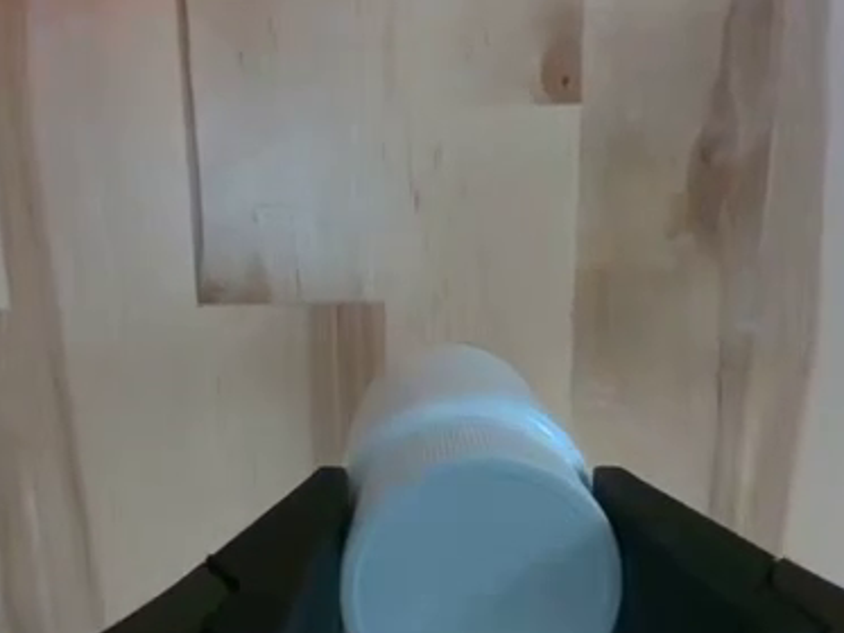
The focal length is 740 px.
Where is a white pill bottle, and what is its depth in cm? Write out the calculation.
Pixel: (478, 555)
Endpoints: (349, 530), (612, 530)
Apparent size = 612 - 349 = 263 px
Actual size ≈ 3.3 cm
Distance from the camera = focal length * actual size / apparent size = 740 * 3.3 / 263 = 9.3 cm
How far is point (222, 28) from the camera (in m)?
0.16
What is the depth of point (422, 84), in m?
0.16
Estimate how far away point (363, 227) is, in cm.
17.0
